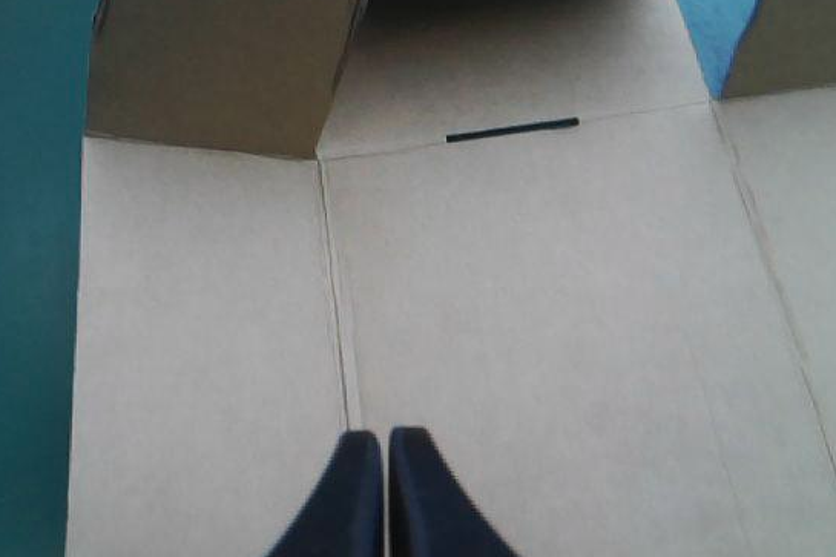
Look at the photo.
1. Distance from the end of the fingers to the board @ x=554, y=339, please. I need it in centimeters. Just the number.
20.8
